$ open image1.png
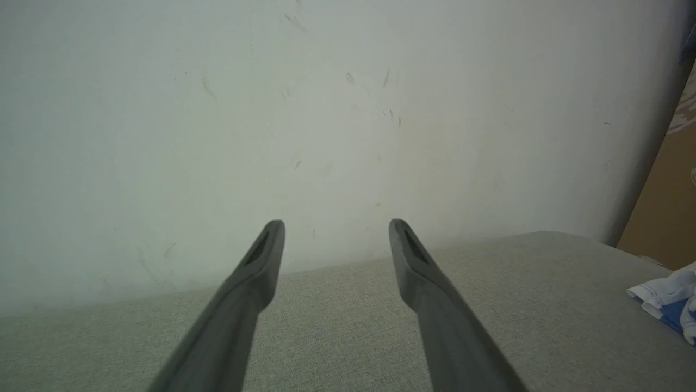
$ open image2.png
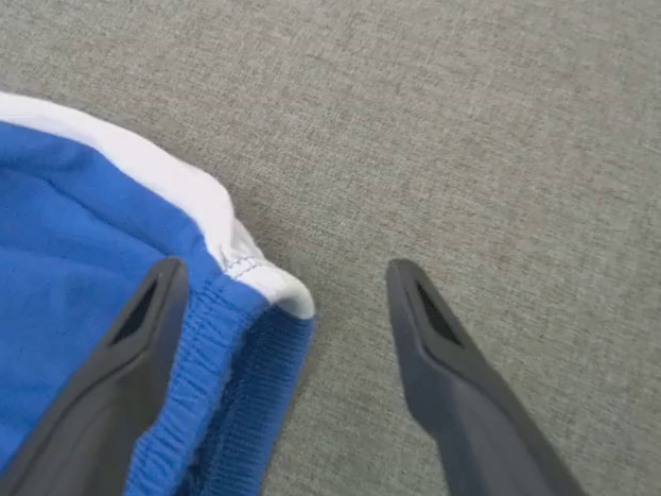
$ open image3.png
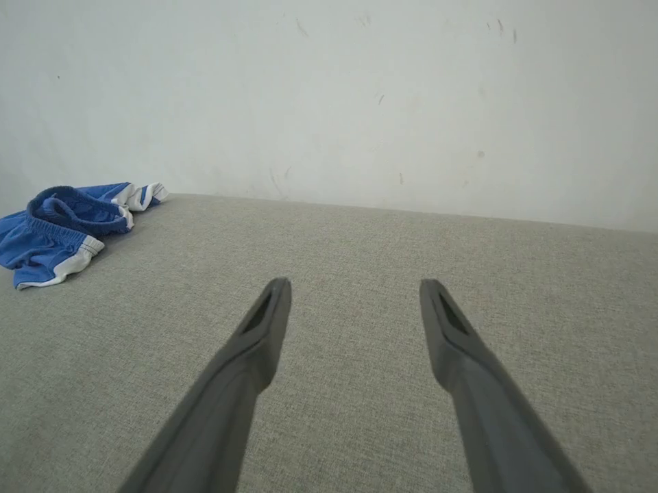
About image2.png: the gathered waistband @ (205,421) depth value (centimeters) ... 12.6
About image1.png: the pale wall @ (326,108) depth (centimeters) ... 42.4
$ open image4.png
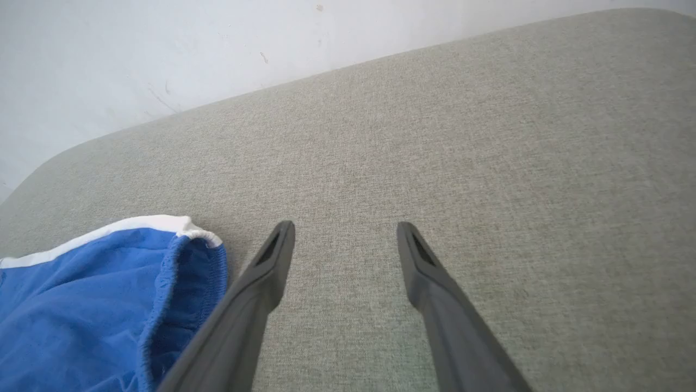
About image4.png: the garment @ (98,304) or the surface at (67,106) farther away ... surface at (67,106)
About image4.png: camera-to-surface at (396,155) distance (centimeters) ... 21.2
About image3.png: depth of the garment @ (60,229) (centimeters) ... 40.7
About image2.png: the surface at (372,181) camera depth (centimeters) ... 17.4
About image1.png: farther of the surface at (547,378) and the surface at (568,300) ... surface at (568,300)
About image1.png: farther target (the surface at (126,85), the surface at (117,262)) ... surface at (117,262)
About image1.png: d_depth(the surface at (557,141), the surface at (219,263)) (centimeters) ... 20.4
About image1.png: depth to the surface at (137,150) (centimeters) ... 35.1
